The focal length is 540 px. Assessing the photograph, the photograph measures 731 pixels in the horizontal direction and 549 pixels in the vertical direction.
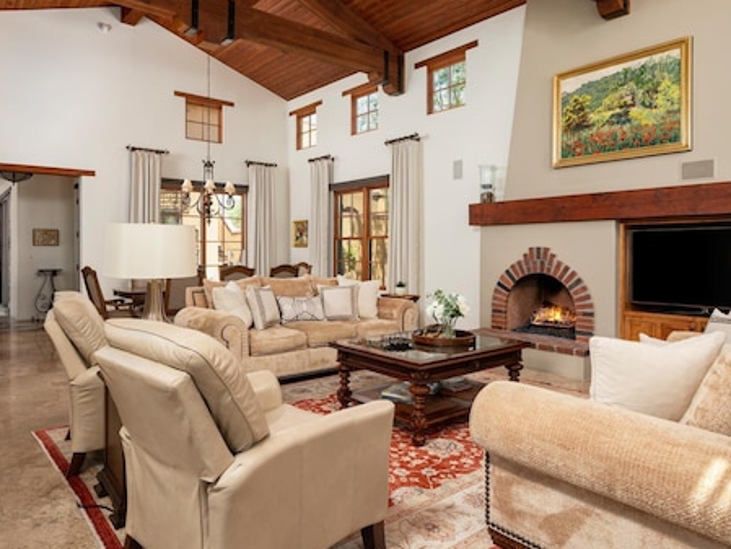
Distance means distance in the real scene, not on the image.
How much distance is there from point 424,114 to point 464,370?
14.4ft

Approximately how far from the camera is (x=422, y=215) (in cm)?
702

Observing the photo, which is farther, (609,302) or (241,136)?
(241,136)

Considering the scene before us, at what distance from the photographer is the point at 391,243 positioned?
732 cm

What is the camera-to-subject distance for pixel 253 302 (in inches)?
191

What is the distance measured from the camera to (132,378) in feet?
5.33

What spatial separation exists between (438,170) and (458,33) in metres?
1.66

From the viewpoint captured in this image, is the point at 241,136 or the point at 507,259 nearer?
the point at 507,259

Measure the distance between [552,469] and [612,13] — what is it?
471 cm

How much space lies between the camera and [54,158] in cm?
712

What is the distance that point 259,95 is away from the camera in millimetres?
9034

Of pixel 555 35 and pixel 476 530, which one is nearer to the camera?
pixel 476 530

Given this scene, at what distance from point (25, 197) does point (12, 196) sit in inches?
8.1

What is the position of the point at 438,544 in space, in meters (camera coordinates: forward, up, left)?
(2.20, -1.07, -0.29)

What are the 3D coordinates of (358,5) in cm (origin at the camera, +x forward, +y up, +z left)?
(670, 339, 9)

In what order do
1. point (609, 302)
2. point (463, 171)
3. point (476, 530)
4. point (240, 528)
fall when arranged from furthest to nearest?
point (463, 171) > point (609, 302) > point (476, 530) > point (240, 528)

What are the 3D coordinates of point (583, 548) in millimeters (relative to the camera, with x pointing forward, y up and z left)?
(1854, -902, -719)

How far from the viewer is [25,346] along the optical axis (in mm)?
6439

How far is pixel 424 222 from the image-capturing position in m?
7.02

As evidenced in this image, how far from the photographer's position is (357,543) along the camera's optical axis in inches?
86.3

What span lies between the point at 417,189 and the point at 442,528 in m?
5.17

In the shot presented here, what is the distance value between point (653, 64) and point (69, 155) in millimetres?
7053

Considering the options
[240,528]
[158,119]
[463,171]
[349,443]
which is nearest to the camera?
[240,528]
